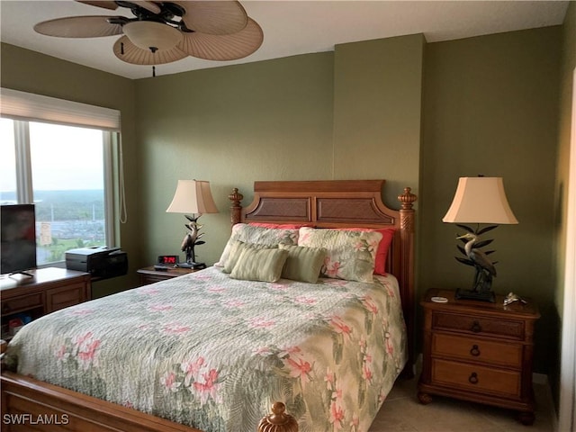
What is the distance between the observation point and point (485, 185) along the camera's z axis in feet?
8.73

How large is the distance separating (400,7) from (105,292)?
353cm

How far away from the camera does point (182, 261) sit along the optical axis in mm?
4328

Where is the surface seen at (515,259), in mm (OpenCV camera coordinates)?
(1638, 315, 3053)

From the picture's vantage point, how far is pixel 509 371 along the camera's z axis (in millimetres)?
2557

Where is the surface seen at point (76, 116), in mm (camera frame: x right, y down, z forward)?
(-1901, -896, 3814)

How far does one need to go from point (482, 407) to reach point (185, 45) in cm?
282

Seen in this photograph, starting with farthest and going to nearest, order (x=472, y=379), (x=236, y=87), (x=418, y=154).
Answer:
(x=236, y=87), (x=418, y=154), (x=472, y=379)

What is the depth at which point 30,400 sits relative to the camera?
1.87 meters

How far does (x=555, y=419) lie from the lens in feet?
8.14

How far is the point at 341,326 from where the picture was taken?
201cm

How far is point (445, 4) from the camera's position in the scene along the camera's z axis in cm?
259

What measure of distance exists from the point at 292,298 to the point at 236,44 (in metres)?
1.39

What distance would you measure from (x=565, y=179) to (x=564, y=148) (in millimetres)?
212

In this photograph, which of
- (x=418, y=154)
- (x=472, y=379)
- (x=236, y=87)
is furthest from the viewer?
(x=236, y=87)

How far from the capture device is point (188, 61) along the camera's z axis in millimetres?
3803

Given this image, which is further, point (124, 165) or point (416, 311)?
point (124, 165)

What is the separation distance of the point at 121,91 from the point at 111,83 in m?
0.14

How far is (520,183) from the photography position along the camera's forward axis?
3.02 metres

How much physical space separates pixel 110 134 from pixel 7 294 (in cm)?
198

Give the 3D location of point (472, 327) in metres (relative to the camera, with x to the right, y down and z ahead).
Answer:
(1.15, 0.69, 2.64)

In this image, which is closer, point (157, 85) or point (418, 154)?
point (418, 154)

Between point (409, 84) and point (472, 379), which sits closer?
point (472, 379)
